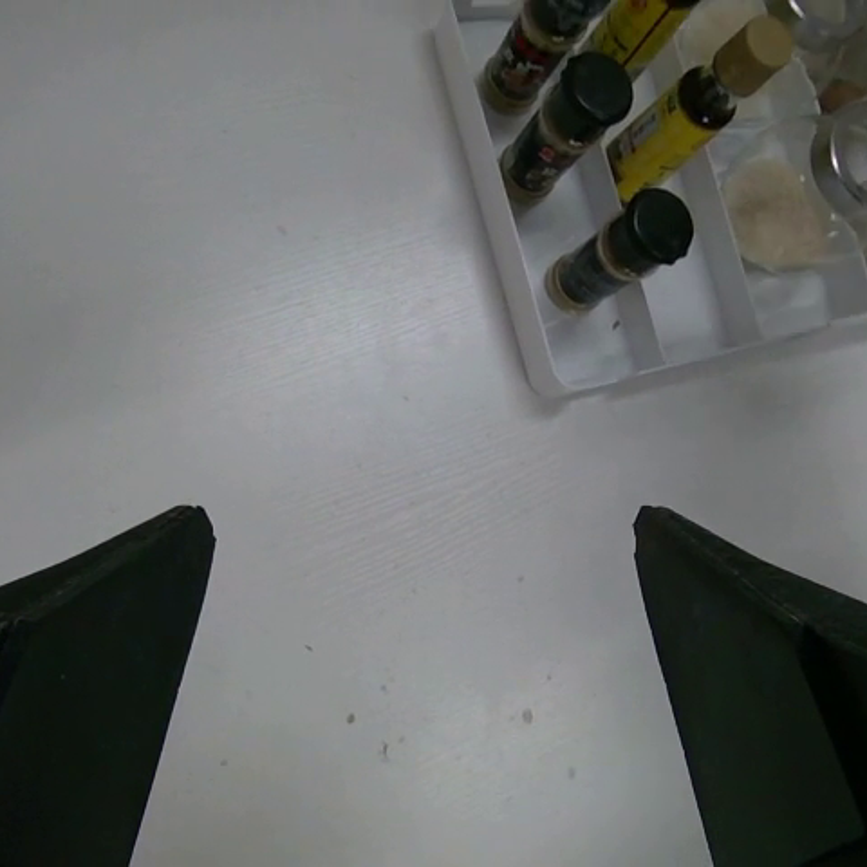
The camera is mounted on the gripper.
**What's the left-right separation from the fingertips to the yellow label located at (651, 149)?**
From here, 12.7 centimetres right.

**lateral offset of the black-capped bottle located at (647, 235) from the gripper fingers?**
10.9 centimetres right or so.

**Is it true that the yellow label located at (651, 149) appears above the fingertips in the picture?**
Yes.

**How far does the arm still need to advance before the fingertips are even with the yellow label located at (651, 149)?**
About 31.9 centimetres, forward only.

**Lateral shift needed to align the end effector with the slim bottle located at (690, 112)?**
Close to 13.9 centimetres right.

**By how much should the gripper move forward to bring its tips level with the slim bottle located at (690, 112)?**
Something like 30.1 centimetres.

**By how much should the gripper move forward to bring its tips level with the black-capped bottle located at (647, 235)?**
23.2 centimetres more.

